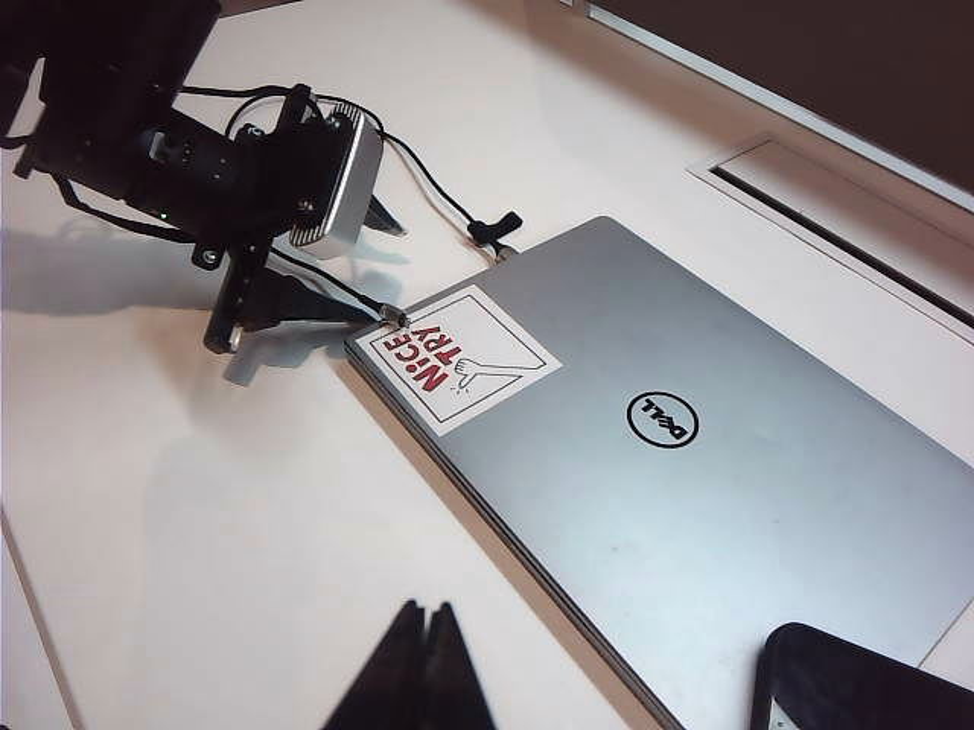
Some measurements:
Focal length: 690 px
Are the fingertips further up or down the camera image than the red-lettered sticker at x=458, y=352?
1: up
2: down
2
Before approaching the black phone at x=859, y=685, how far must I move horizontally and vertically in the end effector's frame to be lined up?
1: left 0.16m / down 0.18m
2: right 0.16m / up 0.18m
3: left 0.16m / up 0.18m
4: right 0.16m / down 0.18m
4
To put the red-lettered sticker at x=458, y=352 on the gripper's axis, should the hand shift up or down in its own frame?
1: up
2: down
2
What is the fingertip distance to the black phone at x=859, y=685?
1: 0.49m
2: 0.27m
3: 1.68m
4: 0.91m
2
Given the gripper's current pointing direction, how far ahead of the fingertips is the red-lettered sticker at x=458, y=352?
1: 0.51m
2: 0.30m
2
